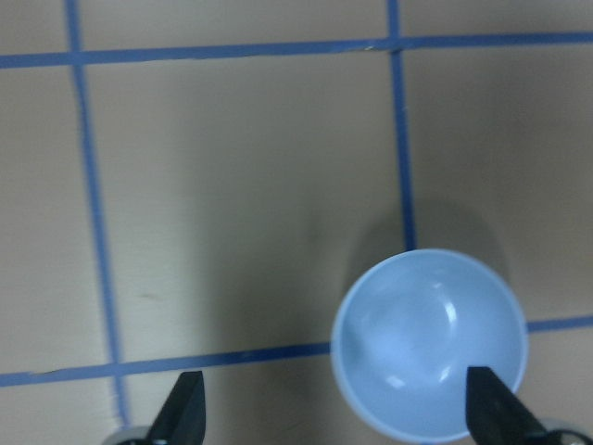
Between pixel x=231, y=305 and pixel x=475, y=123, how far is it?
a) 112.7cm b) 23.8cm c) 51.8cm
b
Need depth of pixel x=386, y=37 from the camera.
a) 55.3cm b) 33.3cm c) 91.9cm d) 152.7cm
b
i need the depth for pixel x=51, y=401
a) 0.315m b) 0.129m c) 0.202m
a
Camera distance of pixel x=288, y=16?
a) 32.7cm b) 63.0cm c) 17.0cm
a
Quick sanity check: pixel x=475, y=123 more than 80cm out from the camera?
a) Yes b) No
b
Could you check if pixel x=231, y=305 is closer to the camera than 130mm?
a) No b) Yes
a
